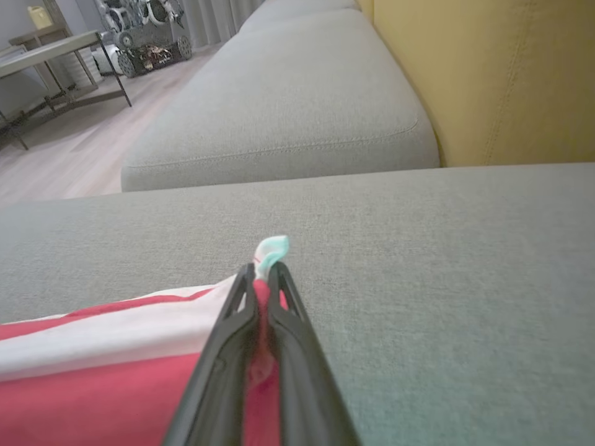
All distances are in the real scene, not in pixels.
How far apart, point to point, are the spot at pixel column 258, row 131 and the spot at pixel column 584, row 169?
roughly 400 millimeters
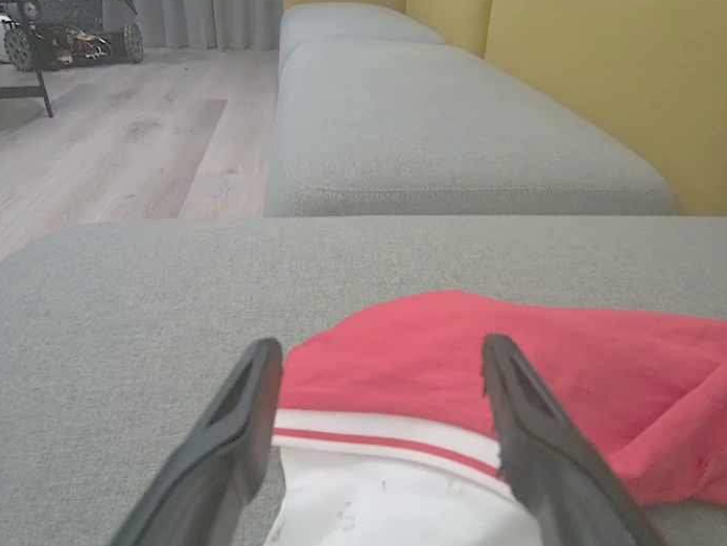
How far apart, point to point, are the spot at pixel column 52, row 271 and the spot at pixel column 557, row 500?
roughly 420 millimeters
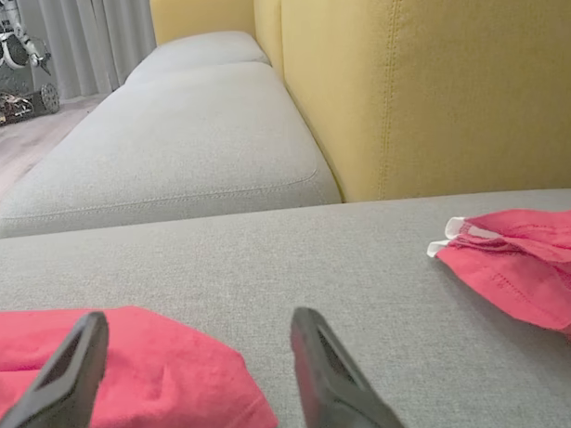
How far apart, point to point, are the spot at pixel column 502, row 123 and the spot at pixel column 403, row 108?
roughly 117 millimeters
